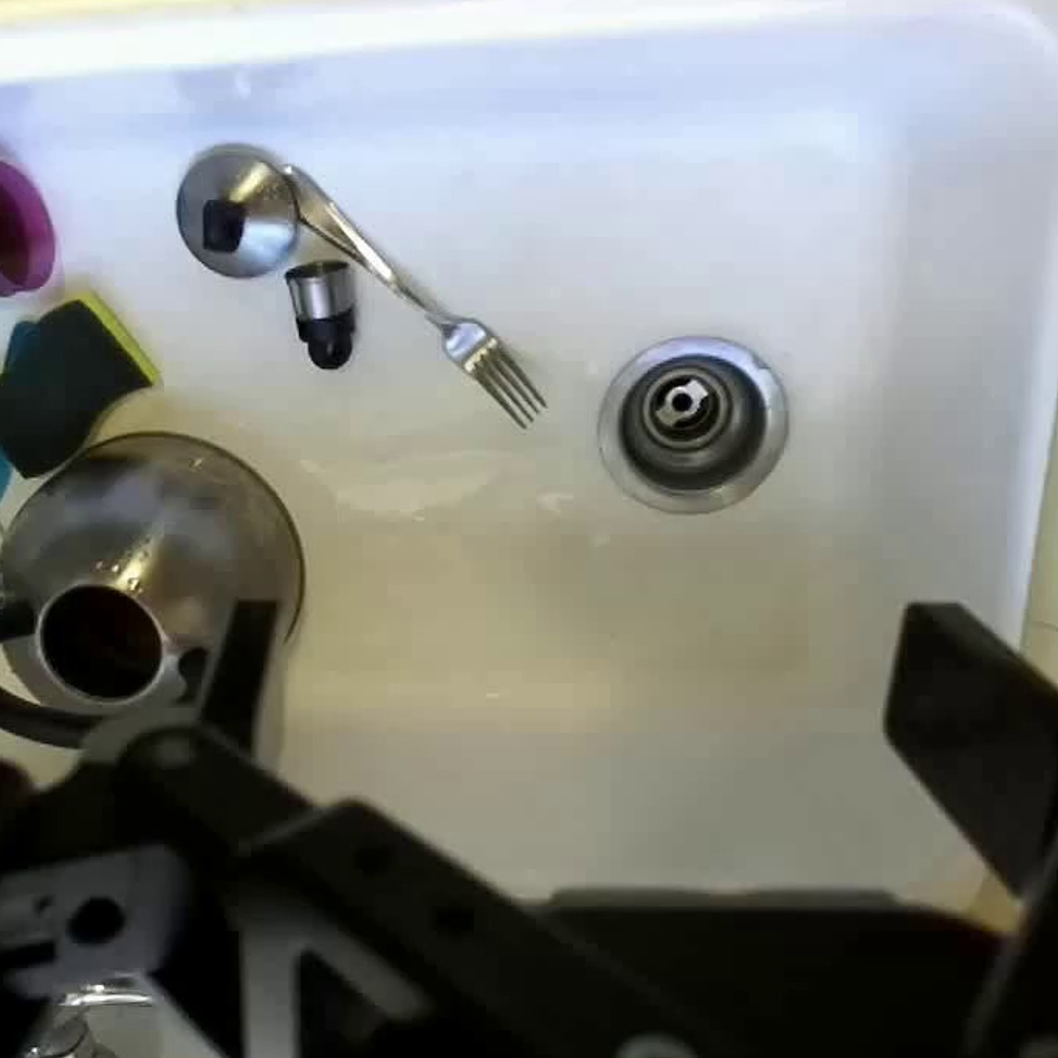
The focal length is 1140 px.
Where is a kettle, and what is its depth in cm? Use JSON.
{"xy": [178, 505], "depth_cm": 69.0}
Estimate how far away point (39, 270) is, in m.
0.71
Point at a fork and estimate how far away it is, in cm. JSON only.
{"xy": [456, 330], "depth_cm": 68.8}
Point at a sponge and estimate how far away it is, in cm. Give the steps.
Location: (59, 381)
Edge pixels: (9, 340), (92, 430)
Span in the image = √((92 − 9)² + (430 − 340)²) = 122 px
Actual span ≈ 7.6 cm
Distance from the camera = focal length × actual span ÷ span in the image = 1140 × 7.6 ÷ 122 = 71.0 cm
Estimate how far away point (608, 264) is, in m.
0.67
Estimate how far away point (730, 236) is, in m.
0.65
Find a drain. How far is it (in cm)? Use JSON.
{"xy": [693, 423], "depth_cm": 69.5}
